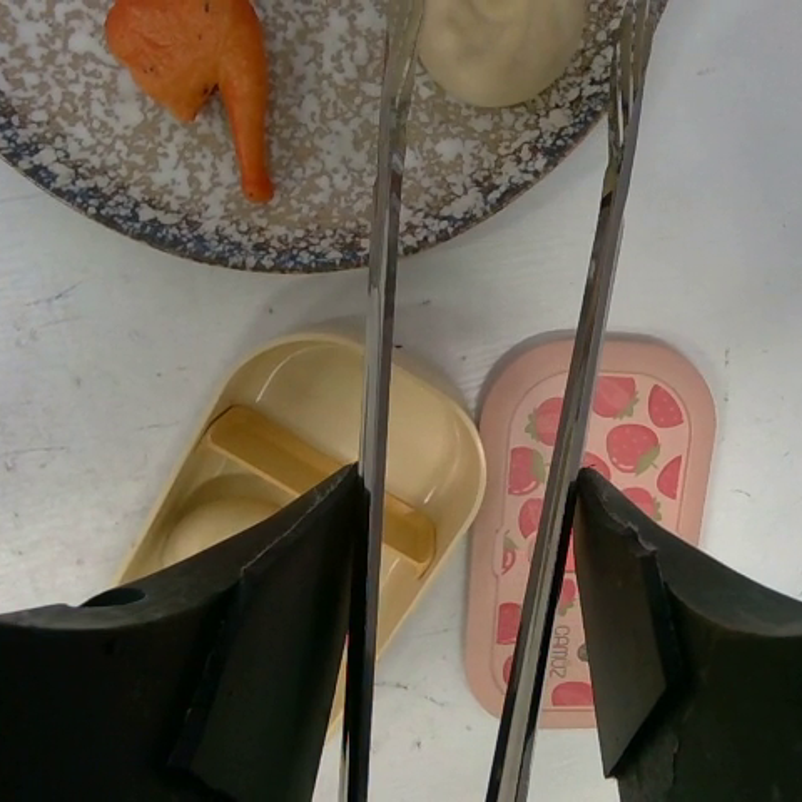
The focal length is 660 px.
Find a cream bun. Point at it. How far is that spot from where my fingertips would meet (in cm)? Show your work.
Where the fingertips would meet: pixel (468, 483), depth: about 14.9 cm
Cream bun: pixel (498, 42), depth: about 20.8 cm
Ahead = object depth - fingertip depth = 20.8 - 14.9 = 5.9 cm
Right of the fingertips: about 0.7 cm
Down from the fingertips: about -13.4 cm
Distance = sqrt(ahead^2 + right^2 + down^2) = sqrt(5.9^2 + 0.7^2 + (-13.4)^2) = 14.7 cm
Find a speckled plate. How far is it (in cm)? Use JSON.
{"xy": [62, 159], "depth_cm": 22.4}
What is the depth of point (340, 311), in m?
0.263
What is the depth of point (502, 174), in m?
0.239
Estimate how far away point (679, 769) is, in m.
0.072
